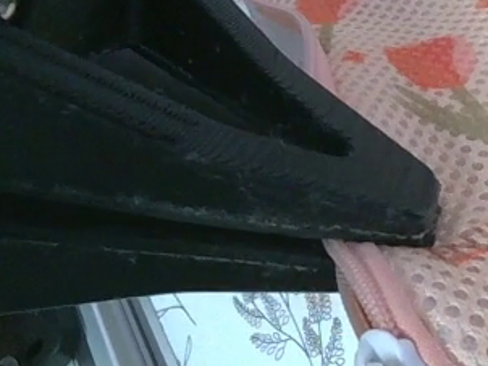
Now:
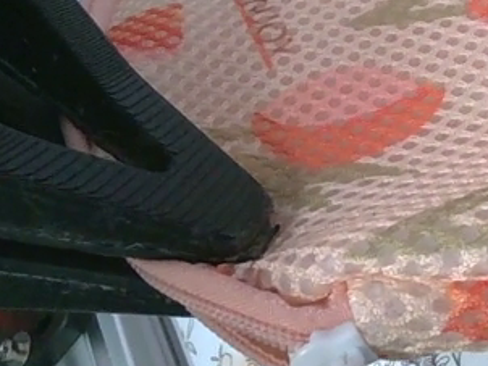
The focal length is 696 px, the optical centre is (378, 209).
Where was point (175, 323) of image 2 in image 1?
[169, 354]
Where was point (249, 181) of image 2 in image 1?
moved
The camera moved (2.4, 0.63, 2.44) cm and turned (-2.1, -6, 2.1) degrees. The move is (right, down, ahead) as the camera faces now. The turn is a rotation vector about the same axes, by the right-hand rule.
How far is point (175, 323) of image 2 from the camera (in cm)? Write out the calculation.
Same point in image 1: (169, 354)
Lens distortion: small
With the camera's turn undone = (169, 354) rotated by (2.1, 6, -2.1) degrees = (252, 330)
Shift in x = 252 - 175 = 77 px
Pixels from centre = 252 - 378 = -126 px
Depth = (focal length * move right - pixels from centre * move ahead) / shift = (696 * 2.4 - (-126) * 2.44) / 77 = (1670.4 - (-307.44)) / 77 = 1977.84 / 77 = 25.7 cm
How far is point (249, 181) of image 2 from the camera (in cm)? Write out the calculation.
Same point in image 1: it moved, so can't triangulate
Depth by eye: about 10.4 cm
